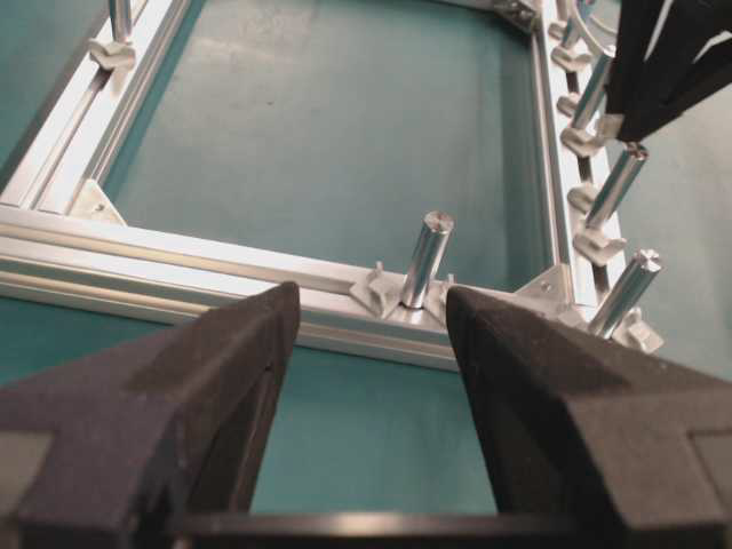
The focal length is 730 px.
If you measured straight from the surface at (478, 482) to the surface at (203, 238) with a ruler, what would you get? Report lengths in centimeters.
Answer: 18.1 cm.
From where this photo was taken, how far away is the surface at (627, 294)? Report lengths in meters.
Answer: 0.305 m.
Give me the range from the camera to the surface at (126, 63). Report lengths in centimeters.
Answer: 40.9 cm.
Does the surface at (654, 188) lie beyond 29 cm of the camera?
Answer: Yes.
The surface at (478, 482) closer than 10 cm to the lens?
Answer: No.
